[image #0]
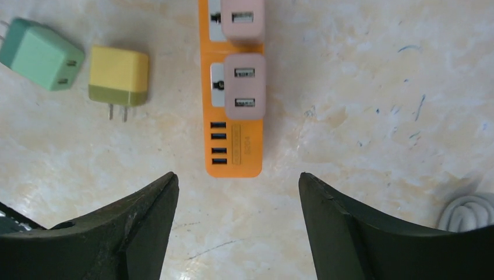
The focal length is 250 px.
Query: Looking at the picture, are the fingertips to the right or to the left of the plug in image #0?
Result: Right
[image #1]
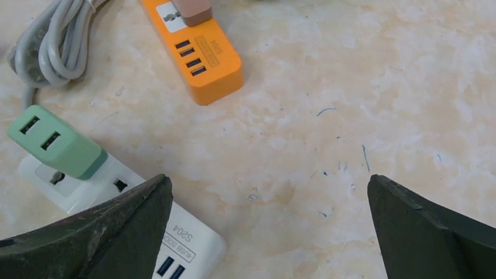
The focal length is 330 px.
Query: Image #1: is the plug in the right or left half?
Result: Left
